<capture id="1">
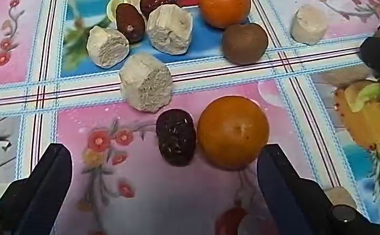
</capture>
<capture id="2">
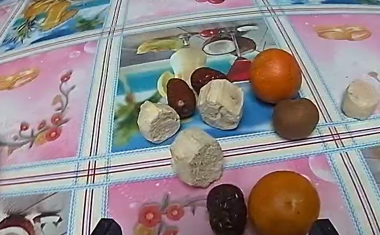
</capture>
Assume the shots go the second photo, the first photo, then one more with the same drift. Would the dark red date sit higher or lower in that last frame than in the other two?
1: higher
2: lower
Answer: 1
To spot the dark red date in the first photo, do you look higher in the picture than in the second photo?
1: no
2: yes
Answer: 2
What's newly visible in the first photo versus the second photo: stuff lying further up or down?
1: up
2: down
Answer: 2
